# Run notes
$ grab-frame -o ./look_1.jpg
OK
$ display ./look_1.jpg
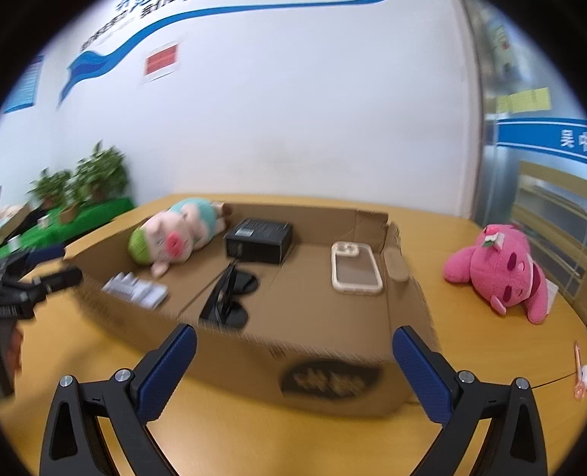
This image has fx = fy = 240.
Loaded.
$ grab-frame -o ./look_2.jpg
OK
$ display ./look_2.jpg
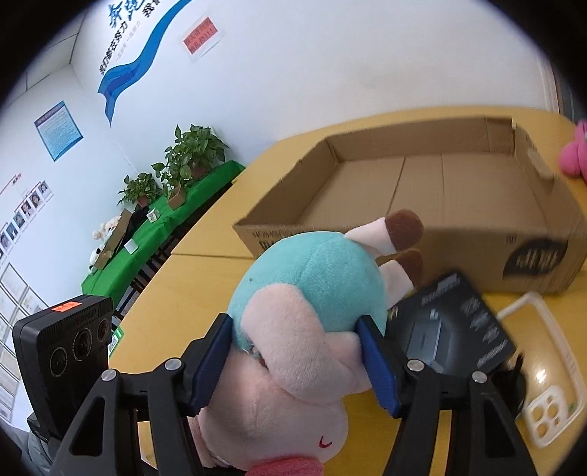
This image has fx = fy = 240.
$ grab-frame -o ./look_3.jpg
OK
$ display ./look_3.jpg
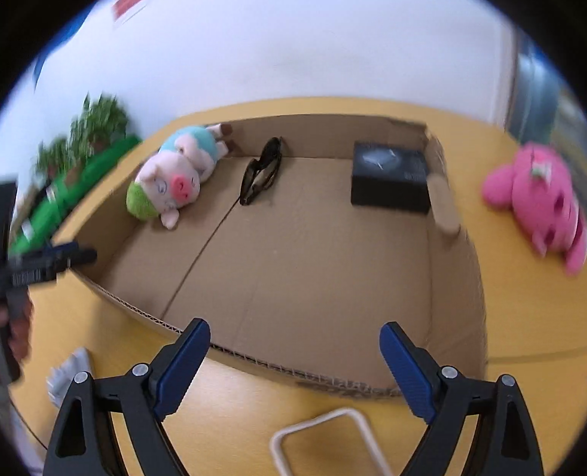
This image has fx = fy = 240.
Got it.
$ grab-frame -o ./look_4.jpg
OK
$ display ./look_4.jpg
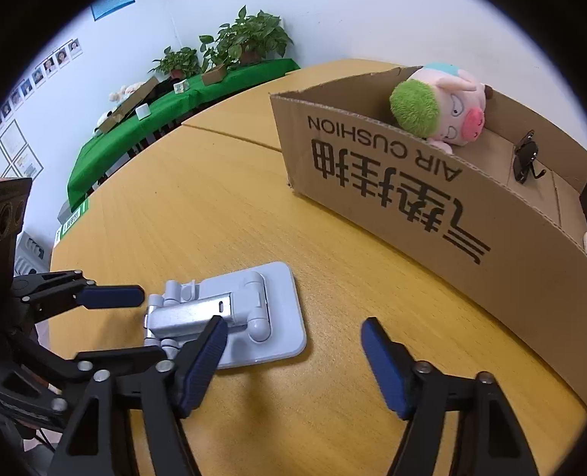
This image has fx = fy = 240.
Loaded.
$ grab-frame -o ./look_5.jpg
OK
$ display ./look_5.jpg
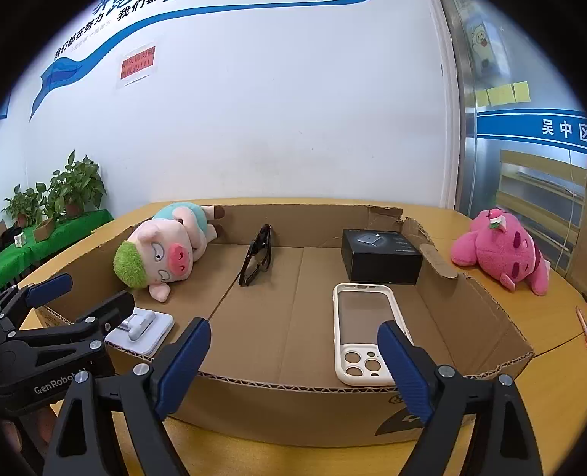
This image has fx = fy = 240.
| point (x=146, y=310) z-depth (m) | 0.211 |
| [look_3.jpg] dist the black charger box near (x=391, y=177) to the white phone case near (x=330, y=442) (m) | 0.268 |
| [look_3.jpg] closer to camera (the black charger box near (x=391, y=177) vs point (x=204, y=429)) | point (x=204, y=429) |
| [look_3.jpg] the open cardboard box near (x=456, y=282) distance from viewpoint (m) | 0.146 |
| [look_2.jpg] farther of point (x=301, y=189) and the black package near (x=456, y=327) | point (x=301, y=189) |
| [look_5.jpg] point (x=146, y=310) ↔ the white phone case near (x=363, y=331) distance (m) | 0.236 |
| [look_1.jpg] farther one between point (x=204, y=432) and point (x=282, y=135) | point (x=282, y=135) |
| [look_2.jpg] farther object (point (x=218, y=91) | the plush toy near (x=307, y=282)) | point (x=218, y=91) |
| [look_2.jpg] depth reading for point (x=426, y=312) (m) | 0.165 |
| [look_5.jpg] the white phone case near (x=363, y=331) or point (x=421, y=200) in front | white phone case near (x=363, y=331) |
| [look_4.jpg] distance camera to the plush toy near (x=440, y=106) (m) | 0.177 |
